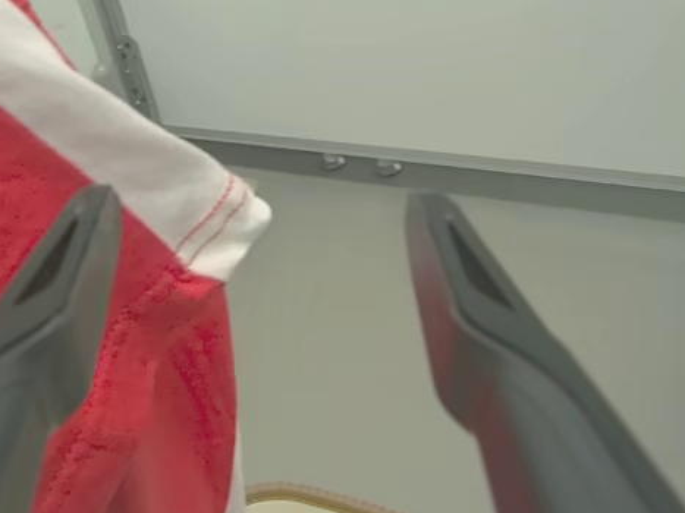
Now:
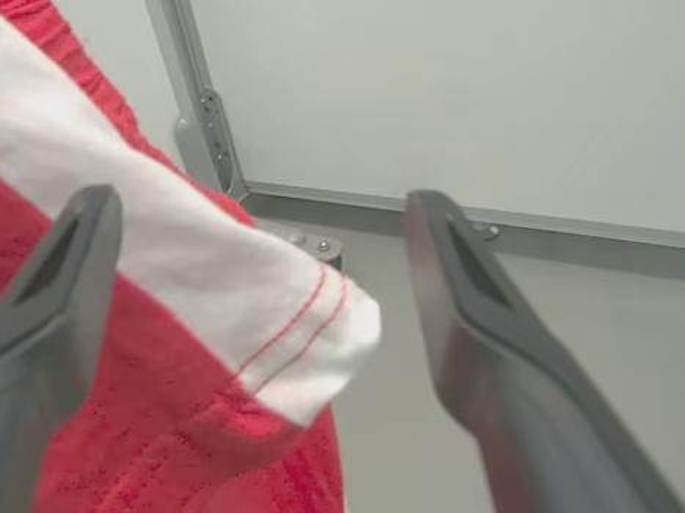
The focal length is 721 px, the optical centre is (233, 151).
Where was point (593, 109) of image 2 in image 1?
[482, 53]
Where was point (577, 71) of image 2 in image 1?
[468, 17]
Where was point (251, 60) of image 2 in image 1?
[165, 6]
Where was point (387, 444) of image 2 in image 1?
[298, 362]
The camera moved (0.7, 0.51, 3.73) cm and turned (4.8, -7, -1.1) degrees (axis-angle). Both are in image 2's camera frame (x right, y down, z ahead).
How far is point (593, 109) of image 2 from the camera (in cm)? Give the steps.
In image 1: (482, 53)
Lens distortion: small
Without the rotation = (482, 53) rotated by (-4.8, 7, 1.1) degrees = (584, 116)
Disparity in x = 584 − 593 = -9 px, too small to triangulate
Depth ≈ 77.4 cm
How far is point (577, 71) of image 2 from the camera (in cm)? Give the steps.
In image 1: (468, 17)
Lens distortion: small
Without the rotation = (468, 17) rotated by (-4.8, 7, 1.1) degrees = (569, 79)
Disparity in x = 569 − 577 = -8 px, too small to triangulate
Depth ≈ 76.5 cm
